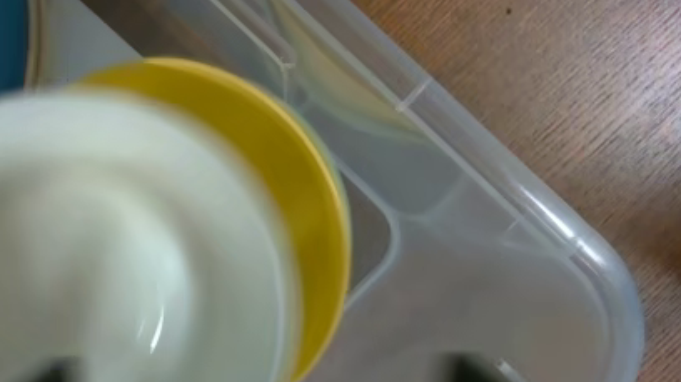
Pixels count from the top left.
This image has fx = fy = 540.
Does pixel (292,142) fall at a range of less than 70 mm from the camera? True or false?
false
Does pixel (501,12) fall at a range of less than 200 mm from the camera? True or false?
false
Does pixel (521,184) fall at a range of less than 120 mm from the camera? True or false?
false
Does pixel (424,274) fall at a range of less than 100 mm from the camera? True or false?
false
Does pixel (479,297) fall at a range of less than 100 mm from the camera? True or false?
false
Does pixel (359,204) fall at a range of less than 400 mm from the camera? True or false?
true
